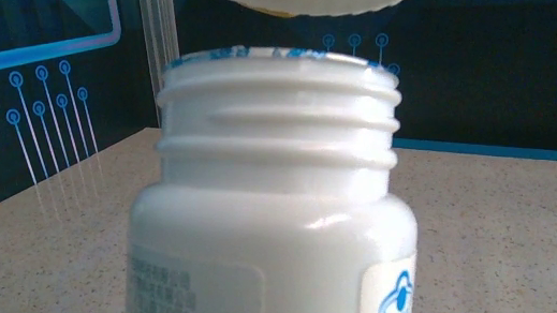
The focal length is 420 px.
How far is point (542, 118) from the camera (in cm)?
52.5
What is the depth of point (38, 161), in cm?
51.7
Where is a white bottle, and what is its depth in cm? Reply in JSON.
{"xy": [270, 268], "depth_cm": 5.2}
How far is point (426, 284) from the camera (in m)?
0.305
